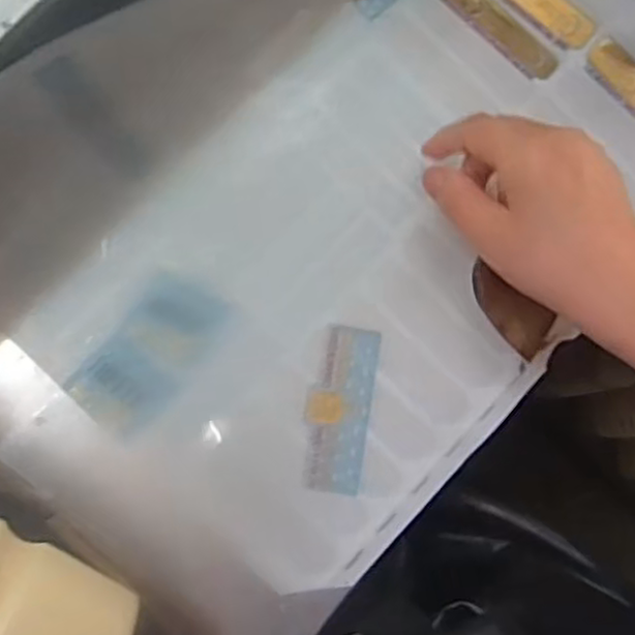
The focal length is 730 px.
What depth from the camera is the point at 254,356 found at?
1.357 ft

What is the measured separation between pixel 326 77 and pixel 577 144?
6.38 inches

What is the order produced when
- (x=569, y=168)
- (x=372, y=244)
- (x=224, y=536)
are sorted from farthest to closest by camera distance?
(x=372, y=244) → (x=224, y=536) → (x=569, y=168)

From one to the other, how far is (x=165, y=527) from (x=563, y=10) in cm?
39.1

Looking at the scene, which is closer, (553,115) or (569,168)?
(569,168)

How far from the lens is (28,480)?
0.394 m

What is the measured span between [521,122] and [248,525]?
0.845 feet

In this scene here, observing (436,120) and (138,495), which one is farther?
(436,120)

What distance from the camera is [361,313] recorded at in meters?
0.427

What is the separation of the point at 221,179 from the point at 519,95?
7.63 inches

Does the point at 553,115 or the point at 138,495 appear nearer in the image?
the point at 138,495

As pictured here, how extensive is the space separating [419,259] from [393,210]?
0.033 m

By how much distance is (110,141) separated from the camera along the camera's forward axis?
408mm

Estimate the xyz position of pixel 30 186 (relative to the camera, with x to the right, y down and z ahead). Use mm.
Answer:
(-156, -69, 405)

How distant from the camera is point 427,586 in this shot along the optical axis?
0.396 metres

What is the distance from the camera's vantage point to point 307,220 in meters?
0.433

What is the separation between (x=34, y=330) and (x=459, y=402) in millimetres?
245

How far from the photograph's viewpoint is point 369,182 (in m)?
0.443

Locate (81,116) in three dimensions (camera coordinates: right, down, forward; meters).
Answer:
(-0.126, -0.106, 0.402)

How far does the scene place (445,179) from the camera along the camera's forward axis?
39.5cm

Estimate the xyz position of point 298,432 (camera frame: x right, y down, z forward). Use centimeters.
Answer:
(-1.1, 6.6, 40.9)

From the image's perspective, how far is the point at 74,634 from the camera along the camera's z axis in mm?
289

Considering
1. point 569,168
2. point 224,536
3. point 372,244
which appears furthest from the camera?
point 372,244
